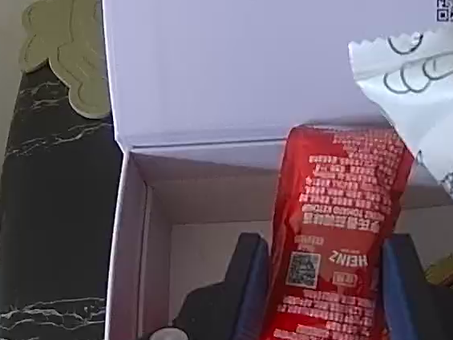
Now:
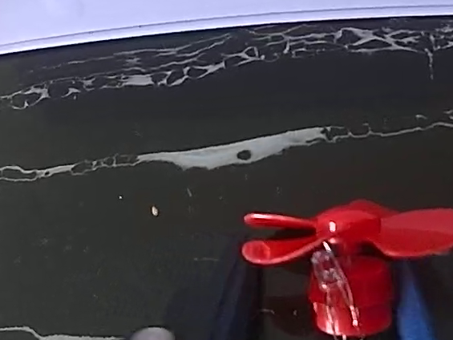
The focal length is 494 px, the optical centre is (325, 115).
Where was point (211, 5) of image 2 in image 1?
out of view
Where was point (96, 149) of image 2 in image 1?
out of view
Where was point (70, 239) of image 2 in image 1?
out of view
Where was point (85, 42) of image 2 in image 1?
out of view
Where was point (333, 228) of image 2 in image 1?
out of view
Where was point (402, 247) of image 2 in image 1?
out of view
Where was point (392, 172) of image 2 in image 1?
out of view
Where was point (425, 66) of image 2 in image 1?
out of view
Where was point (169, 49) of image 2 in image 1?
out of view
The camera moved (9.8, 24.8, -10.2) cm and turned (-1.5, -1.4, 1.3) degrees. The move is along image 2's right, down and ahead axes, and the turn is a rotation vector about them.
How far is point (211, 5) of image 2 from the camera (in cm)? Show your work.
Same point in image 1: out of view, so can't triangulate
Depth by eye ~ 17.1 cm
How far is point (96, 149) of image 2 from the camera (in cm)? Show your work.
Same point in image 1: out of view, so can't triangulate
Depth by eye ~ 14.9 cm
